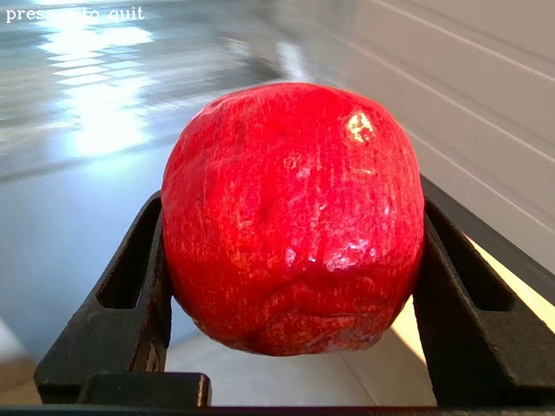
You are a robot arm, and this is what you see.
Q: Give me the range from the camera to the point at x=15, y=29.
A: 47.9 cm.
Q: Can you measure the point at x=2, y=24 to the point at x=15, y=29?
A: 1.5 cm.
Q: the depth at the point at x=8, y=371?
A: 89.5 cm.
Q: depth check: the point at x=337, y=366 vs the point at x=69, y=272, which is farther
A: The point at x=337, y=366.
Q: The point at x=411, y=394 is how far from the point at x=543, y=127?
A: 93.7 cm.
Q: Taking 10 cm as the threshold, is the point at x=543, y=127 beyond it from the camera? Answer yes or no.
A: Yes.
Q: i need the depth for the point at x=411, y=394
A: 103.0 cm.
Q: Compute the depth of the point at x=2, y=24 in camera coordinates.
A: 47.3 cm.
